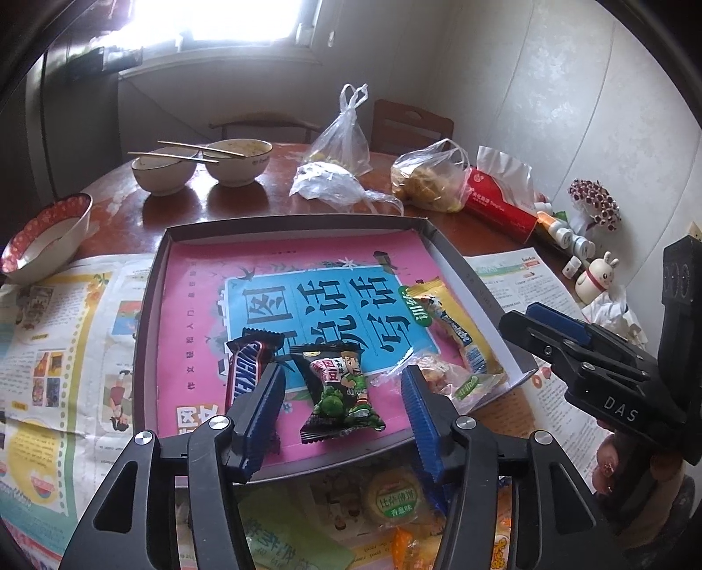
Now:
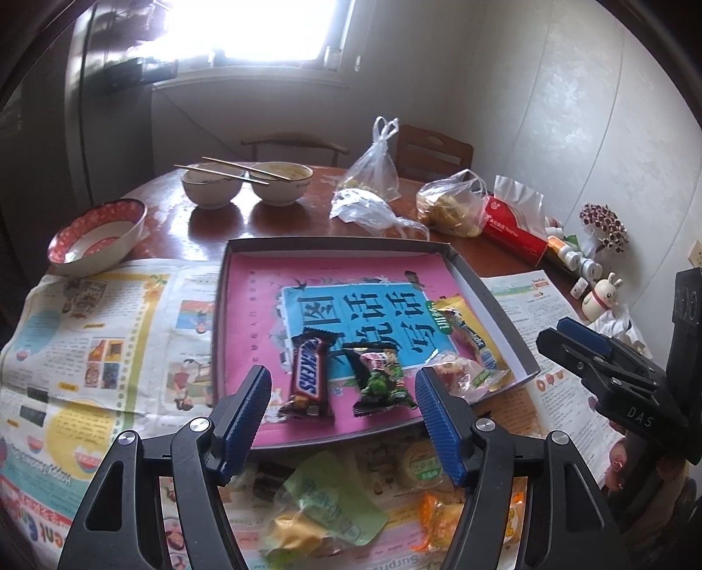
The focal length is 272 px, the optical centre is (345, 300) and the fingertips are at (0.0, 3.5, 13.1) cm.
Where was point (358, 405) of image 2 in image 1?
[307, 429]
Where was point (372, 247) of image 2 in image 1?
[336, 225]
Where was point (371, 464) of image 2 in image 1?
[330, 495]
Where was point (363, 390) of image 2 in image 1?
[314, 408]
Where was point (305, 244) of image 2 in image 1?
[256, 225]
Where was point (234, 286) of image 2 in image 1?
[172, 280]
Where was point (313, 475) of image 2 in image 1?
[256, 514]
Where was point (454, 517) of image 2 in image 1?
[432, 557]
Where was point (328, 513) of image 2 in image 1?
[278, 556]
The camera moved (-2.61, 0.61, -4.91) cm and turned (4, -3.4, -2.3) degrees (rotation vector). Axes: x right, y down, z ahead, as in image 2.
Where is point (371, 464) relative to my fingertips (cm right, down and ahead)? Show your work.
In image 1: (330, 495)
Lens distortion: too large to triangulate
Estimated depth: about 18.0 cm
Right of the camera: about 2.0 cm
Down from the camera: about 12.6 cm
From the fingertips = (right, down, depth) - fingertips = (2.0, 12.6, 18.0) - (0.0, 3.5, 13.1) = (2.0, 9.1, 4.9) cm
Between the fingers? no
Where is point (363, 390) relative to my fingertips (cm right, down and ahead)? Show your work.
In image 1: (314, 408)
Lens distortion: small
Without the rotation = (314, 408) rotated by (-4, 3.4, 2.3) degrees = (325, 429)
Disparity in y = 429 - 390 = 39 px
Pixels from centre = 429 - 300 = 129 px
Depth = (focal length * move down - pixels from centre * move ahead) / disparity = (272 * 0.61 - 129 * (-4.91)) / 39 = (165.92 - (-633.39)) / 39 = 799.31 / 39 = 20.5 cm
Right of the camera: about 1.4 cm
Down from the camera: about 7.1 cm
From the fingertips = (right, down, depth) - fingertips = (1.4, 7.1, 20.5) - (0.0, 3.5, 13.1) = (1.4, 3.6, 7.4) cm
Between the fingers? no
